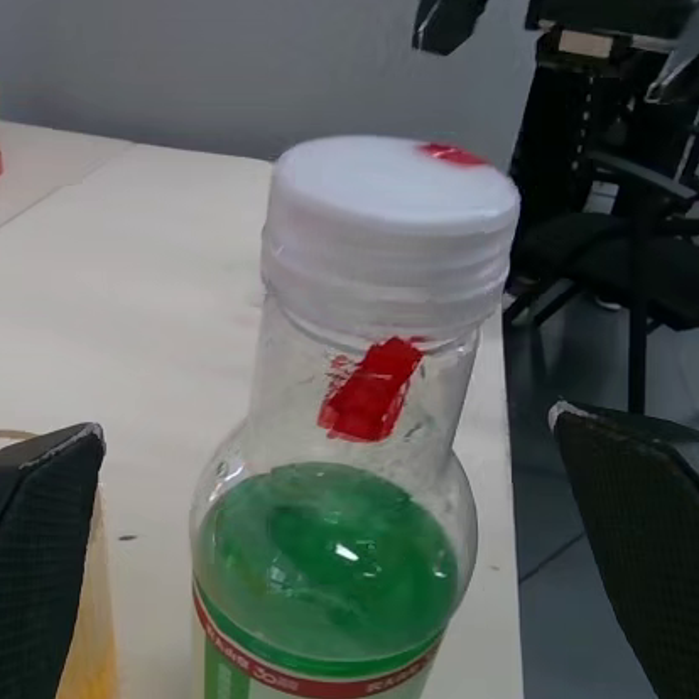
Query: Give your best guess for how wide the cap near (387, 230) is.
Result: 3.7 centimeters
